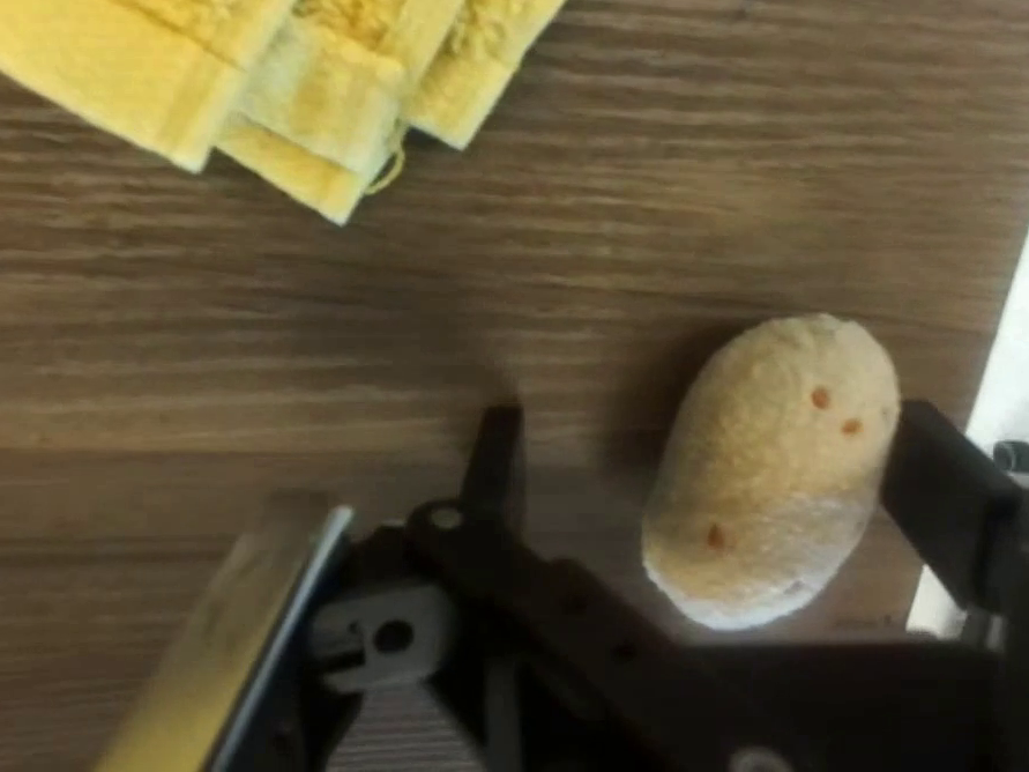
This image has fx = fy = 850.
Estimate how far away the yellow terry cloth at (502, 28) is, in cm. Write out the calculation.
Physical size ≈ 1.2 cm
Endpoints: (467, 4), (530, 47)
Apparent size = √((530 − 467)² + (47 − 4)²) = 76 px
Distance from the camera = focal length × physical size / apparent size = 850 × 1.2 / 76 = 13.4 cm
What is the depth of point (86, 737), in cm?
17.1
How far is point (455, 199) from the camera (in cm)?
14.5
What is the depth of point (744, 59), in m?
0.15
